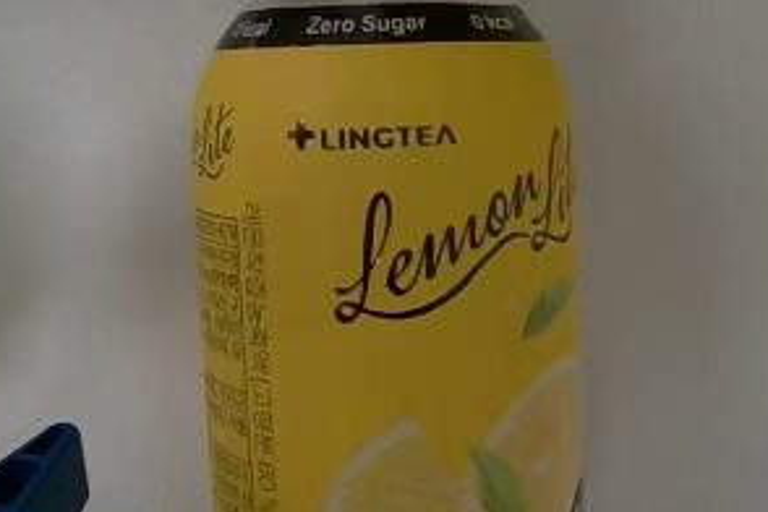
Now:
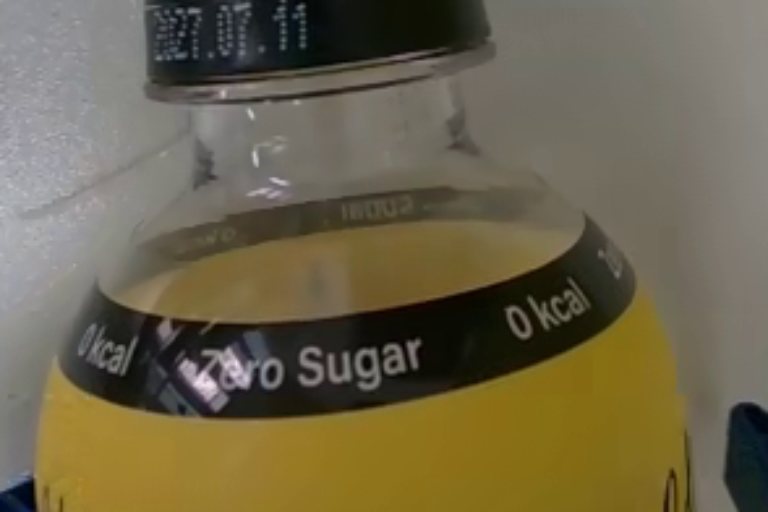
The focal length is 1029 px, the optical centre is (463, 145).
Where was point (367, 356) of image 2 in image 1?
[397, 21]
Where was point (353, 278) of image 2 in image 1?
out of view
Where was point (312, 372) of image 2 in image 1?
[369, 25]
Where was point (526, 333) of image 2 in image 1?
[480, 27]
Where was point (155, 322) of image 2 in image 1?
[281, 11]
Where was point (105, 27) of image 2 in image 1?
out of view
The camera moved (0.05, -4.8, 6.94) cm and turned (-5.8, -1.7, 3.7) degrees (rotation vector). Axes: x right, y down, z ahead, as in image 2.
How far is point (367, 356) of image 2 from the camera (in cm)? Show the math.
In image 1: (397, 21)
Lens distortion: small
With the camera's turn undone = (397, 21) rotated by (5.8, 1.7, -3.7) degrees = (415, -82)
Disparity in y = -82 - 356 = -438 px
Pixels from centre = -82 - 145 = -227 px
Depth = (focal length * move down - pixels from centre * move ahead) / disparity = (1029 * (-4.8) - (-227) * 6.94) / (-438) = (-4939.2 - (-1575.38)) / (-438) = -3363.82 / (-438) = 7.7 cm
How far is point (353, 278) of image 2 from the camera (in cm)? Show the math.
In image 1: out of view, so can't triangulate
Depth by eye: about 8.0 cm
